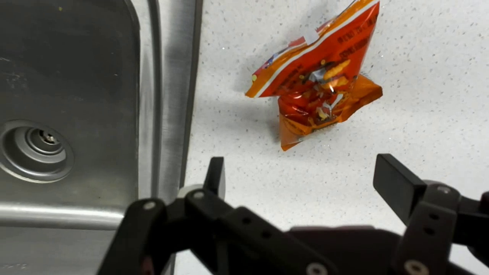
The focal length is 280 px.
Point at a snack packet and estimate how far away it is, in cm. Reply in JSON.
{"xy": [310, 75], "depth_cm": 20.6}
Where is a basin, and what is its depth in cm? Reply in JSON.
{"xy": [99, 56], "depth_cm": 36.0}
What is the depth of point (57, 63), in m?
0.360
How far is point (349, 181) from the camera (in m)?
0.356
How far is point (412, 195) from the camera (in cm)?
12.1
